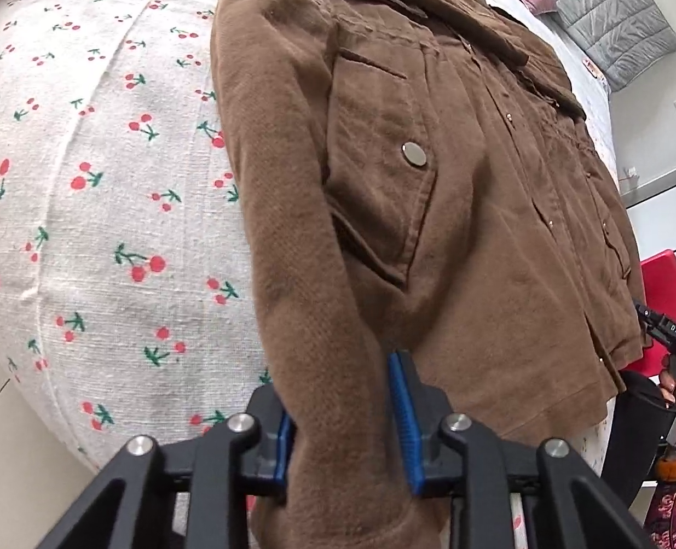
Q1. How far into the scene is the surface at column 424, row 24, counting from the camera?
A1. I'd say 26.1 centimetres.

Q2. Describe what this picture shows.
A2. A black gripper with blue inner pads is positioned around the sleeve of a brown jacket laid out on white fabric printed with red cherries, with part of another black gripper visible at the right.

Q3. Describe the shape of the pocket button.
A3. The pocket button is round.

Q4. Which is closer to the camera if you compare the surface at column 486, row 161 and the large brown jacket near column 443, row 196?
A4. The large brown jacket near column 443, row 196, I think.

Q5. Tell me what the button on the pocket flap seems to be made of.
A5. The button seems to be made of metal.

